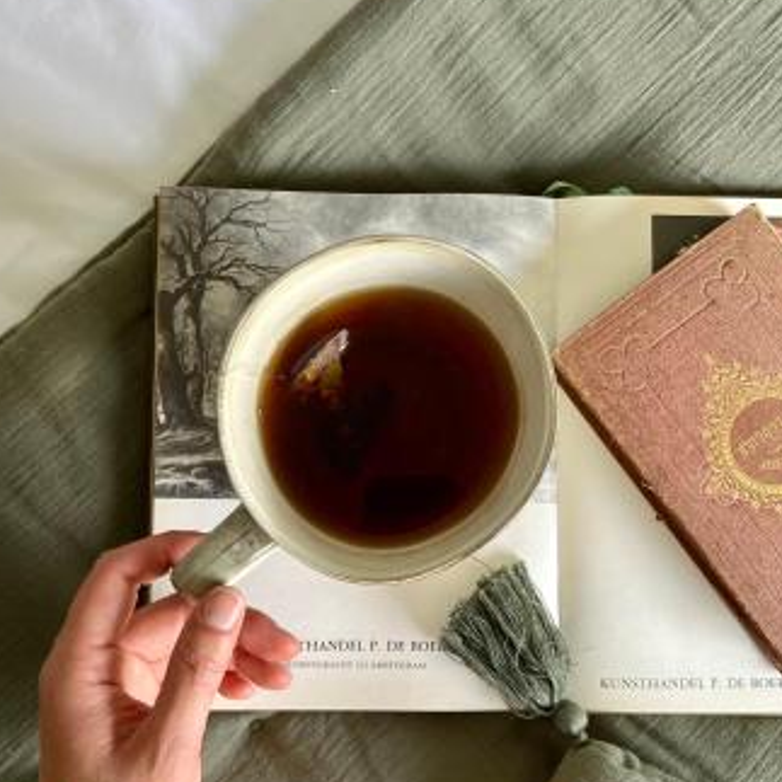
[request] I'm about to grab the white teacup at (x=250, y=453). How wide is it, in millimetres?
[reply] 92 millimetres.
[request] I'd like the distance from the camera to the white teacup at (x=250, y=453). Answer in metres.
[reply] 0.543 metres.
